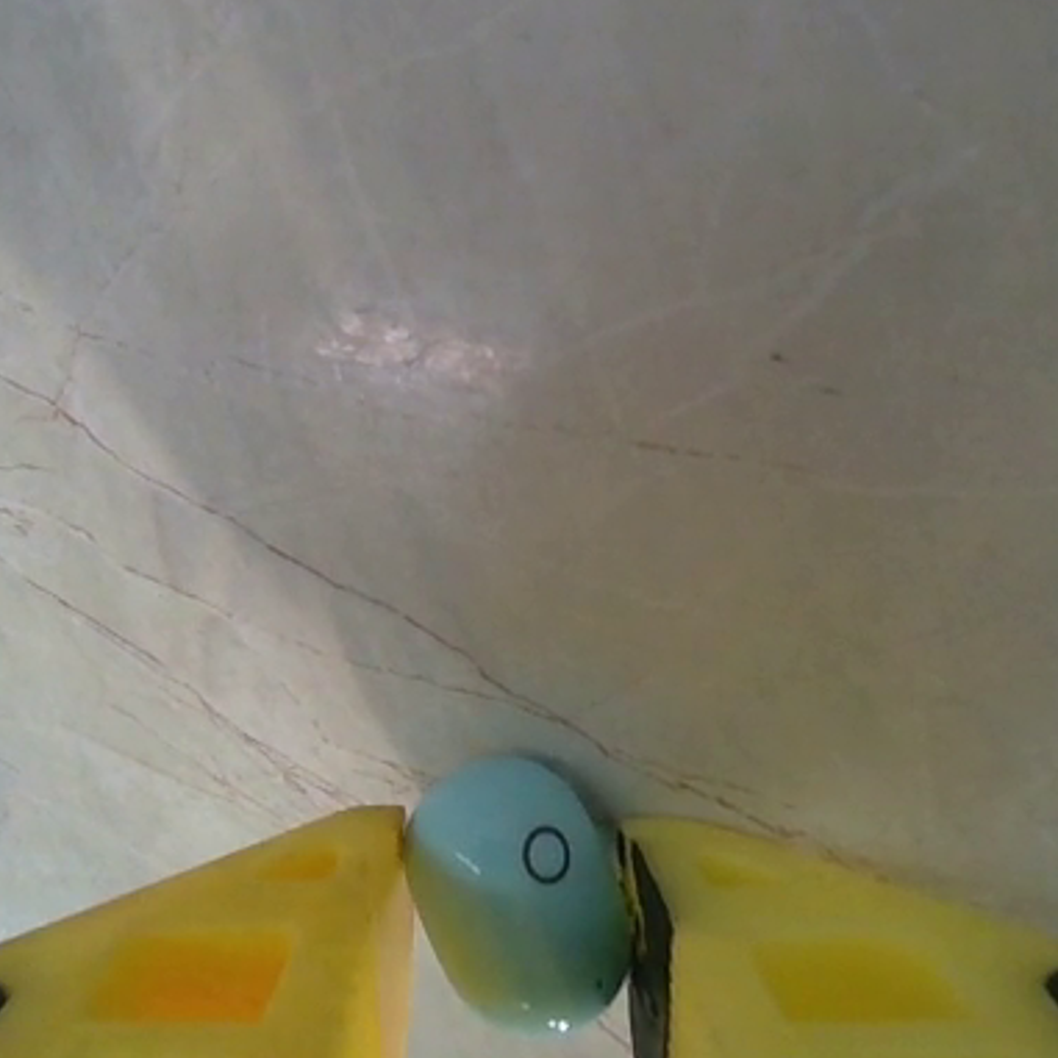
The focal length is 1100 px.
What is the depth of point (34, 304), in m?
0.091
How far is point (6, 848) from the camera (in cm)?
14.2
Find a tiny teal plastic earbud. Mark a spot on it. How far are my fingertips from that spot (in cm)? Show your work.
Where the fingertips would meet: at (518, 865), depth ≈ 9.3 cm
Tiny teal plastic earbud: at (509, 865), depth ≈ 8.3 cm
Ahead = object depth - fingertip depth = 8.3 - 9.3 = -1.0 cm
Right of the fingertips ≈ -0.1 cm
Down from the fingertips ≈ -0.4 cm
Distance = sqrt(ahead^2 + right^2 + down^2) = sqrt((-1.0)^2 + (-0.1)^2 + (-0.4)^2) = 1.1 cm
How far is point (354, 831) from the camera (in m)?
0.084
